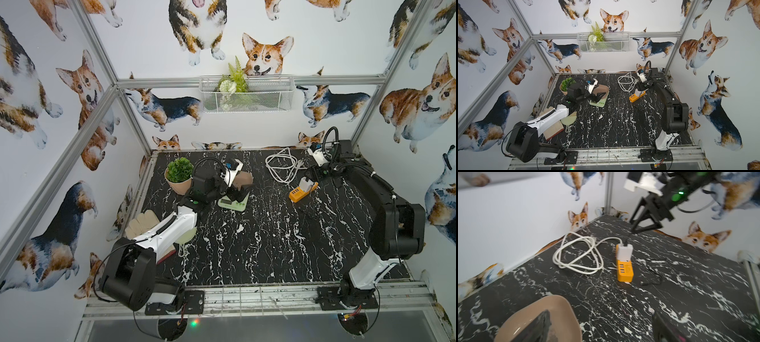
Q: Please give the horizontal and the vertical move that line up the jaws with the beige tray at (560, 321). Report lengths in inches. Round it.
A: Shift 4 inches to the left and 6 inches down.
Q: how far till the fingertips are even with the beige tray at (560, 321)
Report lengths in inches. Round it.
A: About 4 inches.
